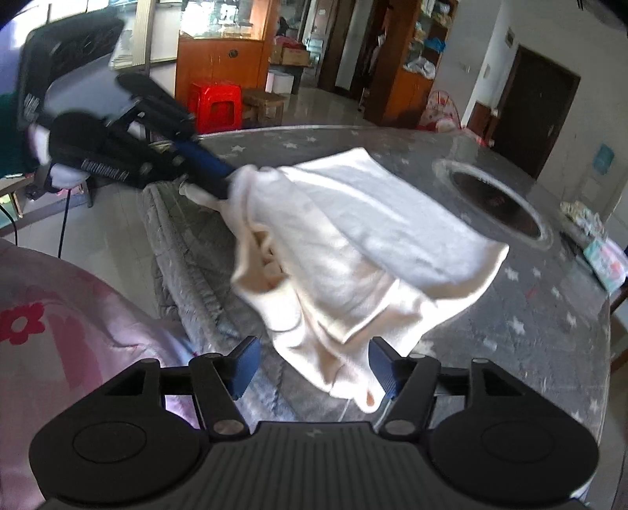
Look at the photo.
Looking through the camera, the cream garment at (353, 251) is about 254 millimetres away.
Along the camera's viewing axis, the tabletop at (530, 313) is 272 millimetres out.
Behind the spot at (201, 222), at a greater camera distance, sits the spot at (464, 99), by 2596 millimetres.
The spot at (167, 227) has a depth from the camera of 255 millimetres.
